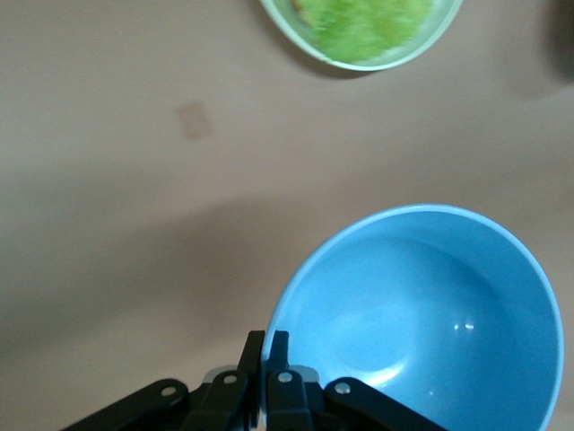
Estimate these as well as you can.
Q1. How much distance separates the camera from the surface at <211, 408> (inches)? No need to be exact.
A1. 4 in

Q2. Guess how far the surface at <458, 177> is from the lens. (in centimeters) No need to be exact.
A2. 38 cm

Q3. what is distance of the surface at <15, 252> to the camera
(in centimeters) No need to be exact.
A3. 28 cm

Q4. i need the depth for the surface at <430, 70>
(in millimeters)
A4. 342 mm

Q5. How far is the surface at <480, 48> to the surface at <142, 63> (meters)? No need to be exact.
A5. 0.32 m

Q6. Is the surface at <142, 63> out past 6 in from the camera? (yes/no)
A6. yes

